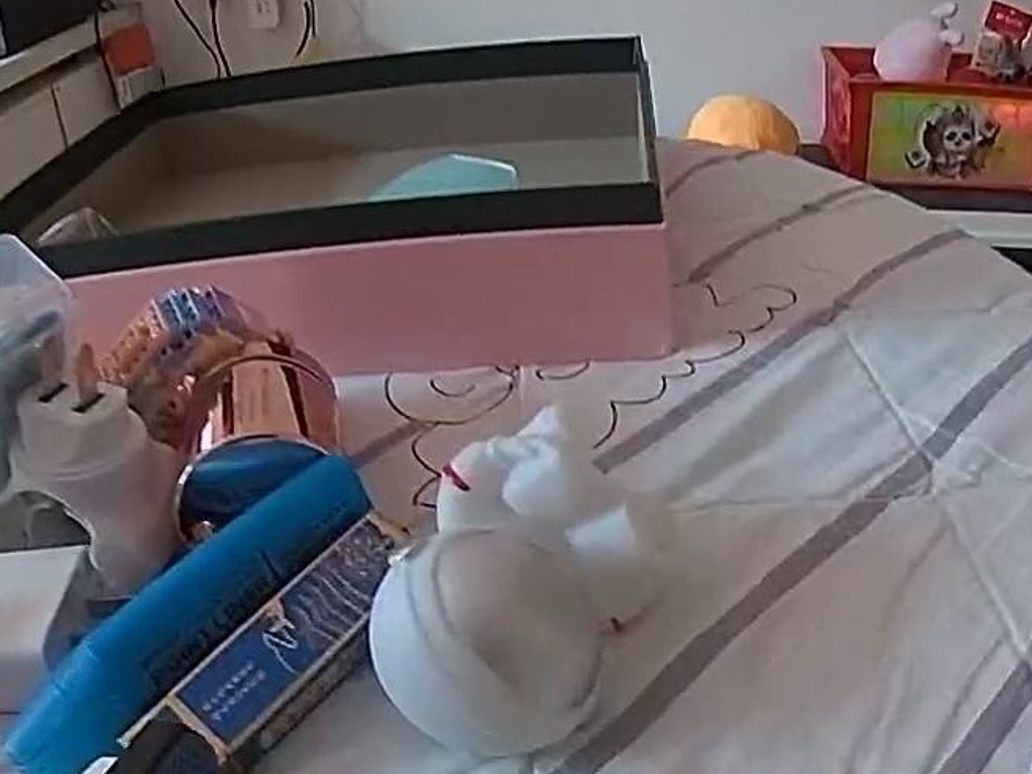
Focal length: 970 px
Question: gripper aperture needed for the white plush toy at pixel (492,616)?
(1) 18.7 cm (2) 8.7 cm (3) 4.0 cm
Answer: 3

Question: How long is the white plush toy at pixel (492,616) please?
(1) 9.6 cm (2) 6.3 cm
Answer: 2

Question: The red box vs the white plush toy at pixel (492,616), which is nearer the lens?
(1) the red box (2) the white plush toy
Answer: 2

